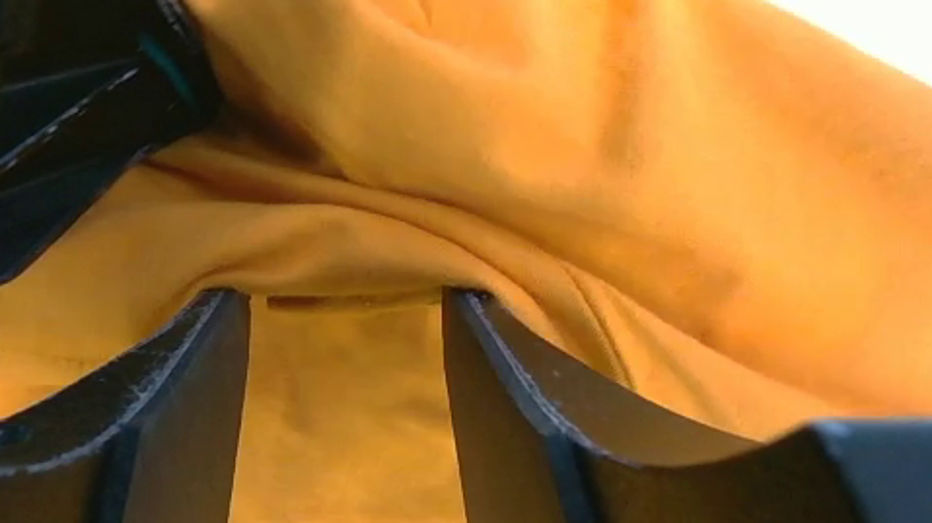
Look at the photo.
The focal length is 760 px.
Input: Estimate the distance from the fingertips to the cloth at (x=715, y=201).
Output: 7.0cm.
